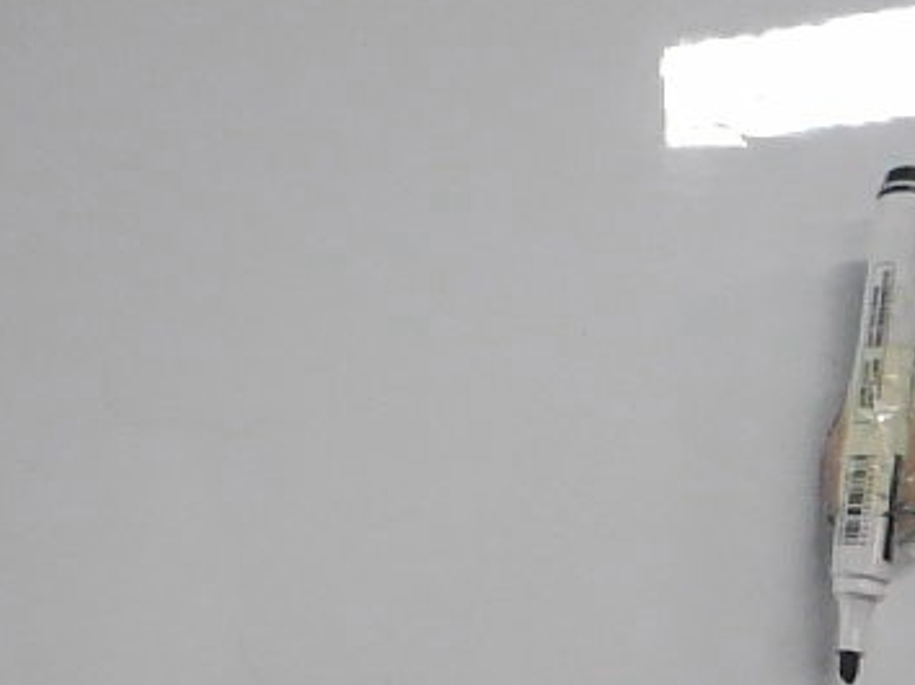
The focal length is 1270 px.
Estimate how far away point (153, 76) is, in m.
0.399
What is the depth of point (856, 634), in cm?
31.7
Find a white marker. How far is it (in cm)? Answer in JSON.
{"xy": [882, 448], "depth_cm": 32.5}
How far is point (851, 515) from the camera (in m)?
0.322
